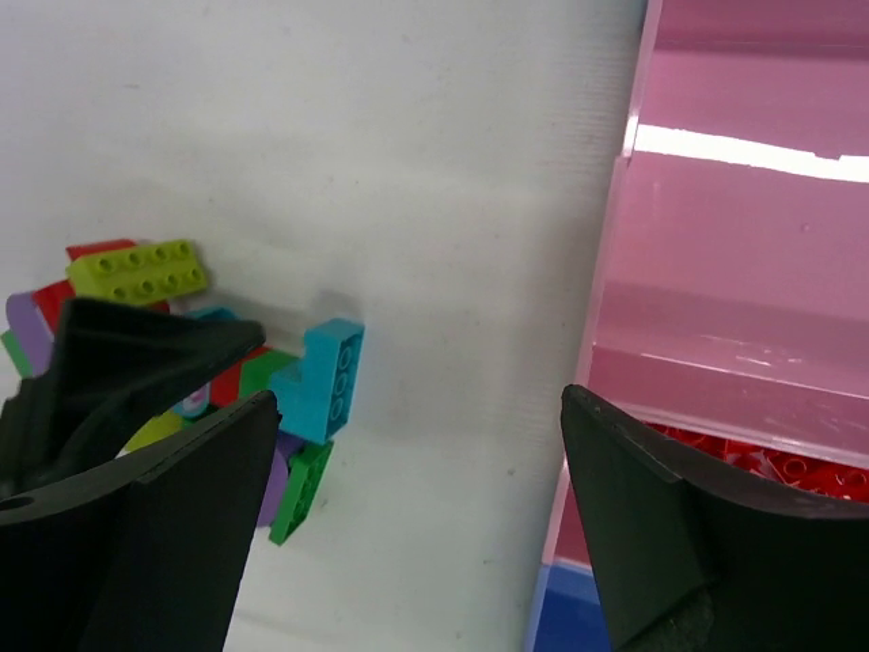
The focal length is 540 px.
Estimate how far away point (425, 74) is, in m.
0.266
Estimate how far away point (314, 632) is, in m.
0.379
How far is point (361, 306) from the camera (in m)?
0.306
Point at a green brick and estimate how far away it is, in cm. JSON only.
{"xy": [145, 275], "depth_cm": 29.2}
